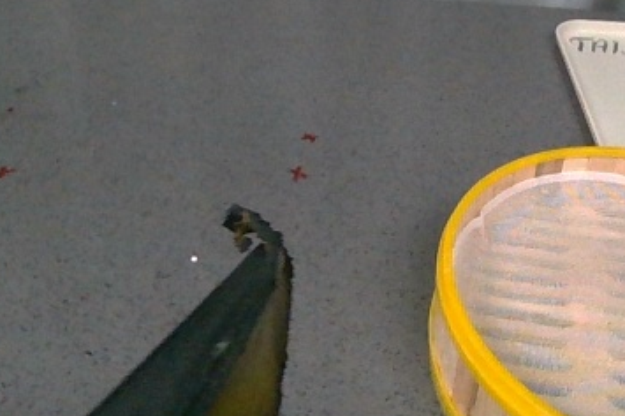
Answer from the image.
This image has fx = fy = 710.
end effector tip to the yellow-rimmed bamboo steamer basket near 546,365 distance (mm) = 271
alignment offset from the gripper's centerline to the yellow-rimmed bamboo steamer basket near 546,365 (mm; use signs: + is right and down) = (64, 211)
